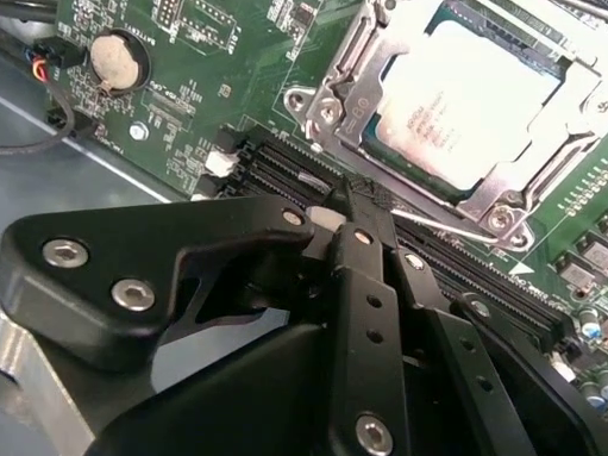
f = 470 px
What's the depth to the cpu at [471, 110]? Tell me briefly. Its depth is about 5.6 inches.
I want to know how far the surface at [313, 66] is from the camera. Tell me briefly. It's about 6.3 inches away.
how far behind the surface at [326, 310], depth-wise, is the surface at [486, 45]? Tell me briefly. Estimated 1.6 inches.
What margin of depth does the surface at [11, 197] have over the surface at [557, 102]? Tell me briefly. Depth difference is 1.3 inches.
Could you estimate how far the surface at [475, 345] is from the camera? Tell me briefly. 3.7 inches or so.
